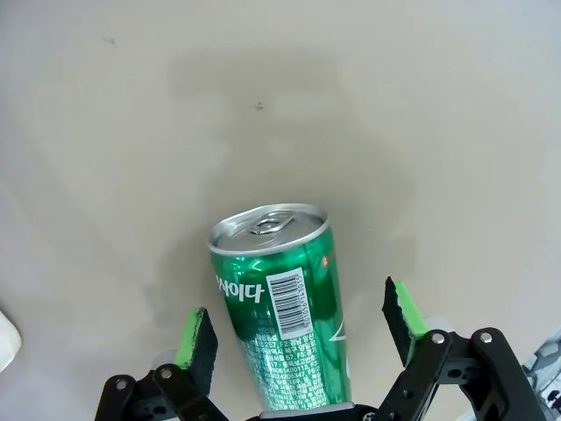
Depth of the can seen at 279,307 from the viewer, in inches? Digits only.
4.6

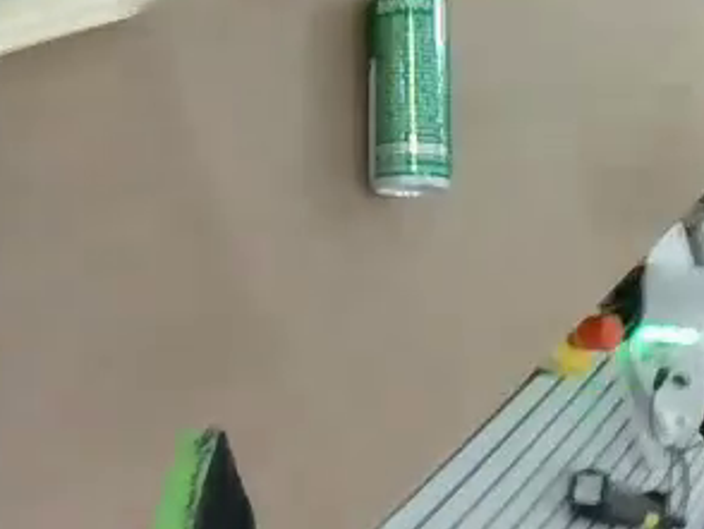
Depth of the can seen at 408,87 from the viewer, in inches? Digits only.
20.4

